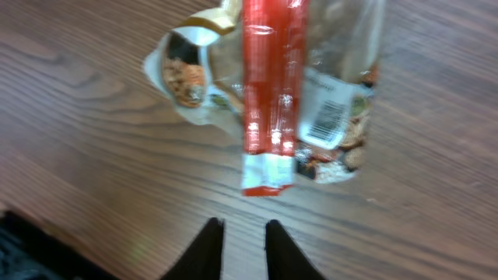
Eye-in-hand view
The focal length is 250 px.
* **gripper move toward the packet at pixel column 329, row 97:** right: 41 mm, up: 37 mm, forward: 53 mm
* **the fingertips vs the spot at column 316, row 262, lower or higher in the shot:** higher
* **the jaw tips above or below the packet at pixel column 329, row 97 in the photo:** below
